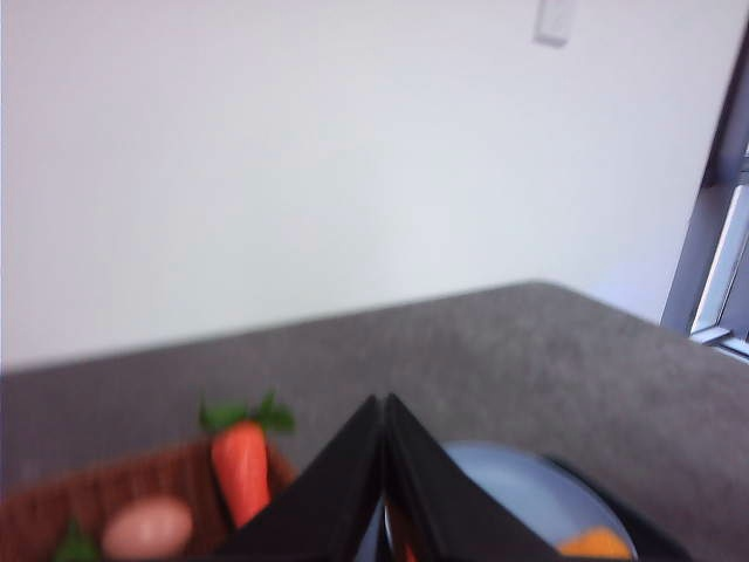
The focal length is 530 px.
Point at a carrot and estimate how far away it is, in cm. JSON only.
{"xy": [238, 450], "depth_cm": 40.5}
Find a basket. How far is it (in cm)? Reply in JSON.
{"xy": [35, 515], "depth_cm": 36.2}
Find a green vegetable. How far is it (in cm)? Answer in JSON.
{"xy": [74, 543], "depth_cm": 35.1}
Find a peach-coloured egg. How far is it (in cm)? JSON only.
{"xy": [152, 527], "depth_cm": 36.9}
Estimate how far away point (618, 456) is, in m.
0.601
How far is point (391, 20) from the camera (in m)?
0.751
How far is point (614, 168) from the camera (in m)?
1.178
